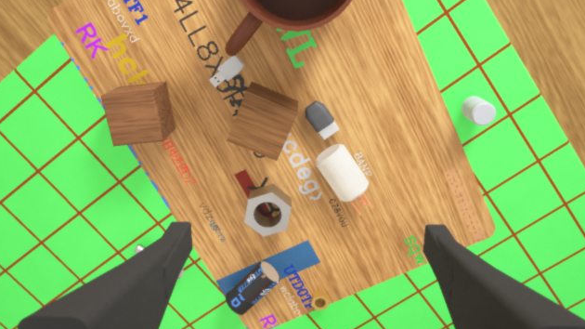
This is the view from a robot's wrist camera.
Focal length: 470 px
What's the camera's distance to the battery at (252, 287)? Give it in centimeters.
43.9 centimeters
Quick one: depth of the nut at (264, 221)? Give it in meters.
0.432 meters
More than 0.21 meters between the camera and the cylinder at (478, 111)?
Yep
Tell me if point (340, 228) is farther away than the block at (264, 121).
Yep
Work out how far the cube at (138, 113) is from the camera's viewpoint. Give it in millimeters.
368 millimeters
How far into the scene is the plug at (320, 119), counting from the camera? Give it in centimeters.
39.7 centimeters
